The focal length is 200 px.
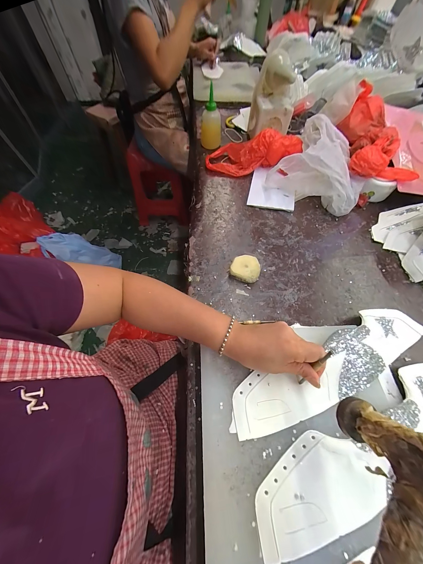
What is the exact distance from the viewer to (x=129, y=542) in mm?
198

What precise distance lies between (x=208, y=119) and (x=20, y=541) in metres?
0.882

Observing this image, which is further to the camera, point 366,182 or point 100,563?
point 366,182

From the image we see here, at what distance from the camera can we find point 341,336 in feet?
1.014

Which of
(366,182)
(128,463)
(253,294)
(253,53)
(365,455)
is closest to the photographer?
(128,463)

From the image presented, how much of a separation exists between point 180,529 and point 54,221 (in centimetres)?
183.4

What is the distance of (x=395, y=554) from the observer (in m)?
0.122

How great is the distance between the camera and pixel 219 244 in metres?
0.484

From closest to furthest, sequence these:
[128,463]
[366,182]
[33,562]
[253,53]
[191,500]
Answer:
1. [33,562]
2. [128,463]
3. [191,500]
4. [366,182]
5. [253,53]

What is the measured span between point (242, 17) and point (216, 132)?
1149 mm

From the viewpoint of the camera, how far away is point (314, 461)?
0.250 m

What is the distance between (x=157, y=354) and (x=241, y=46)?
5.162 feet

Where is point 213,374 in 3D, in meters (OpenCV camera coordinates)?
(0.002, 0.144, 0.307)

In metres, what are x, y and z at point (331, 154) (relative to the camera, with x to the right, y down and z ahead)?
(0.294, -0.314, 0.491)

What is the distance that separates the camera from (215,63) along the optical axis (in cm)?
90.6

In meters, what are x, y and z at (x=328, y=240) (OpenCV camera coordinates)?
(0.293, -0.104, 0.499)

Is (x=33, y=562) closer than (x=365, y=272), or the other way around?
(x=33, y=562)

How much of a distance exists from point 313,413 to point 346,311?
22.2 cm

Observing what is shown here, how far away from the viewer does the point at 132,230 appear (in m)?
1.448

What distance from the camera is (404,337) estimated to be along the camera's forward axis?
1.235ft

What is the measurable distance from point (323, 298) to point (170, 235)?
1206mm

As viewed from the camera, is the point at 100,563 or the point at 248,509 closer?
the point at 100,563

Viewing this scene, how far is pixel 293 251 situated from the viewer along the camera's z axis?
47.7 cm
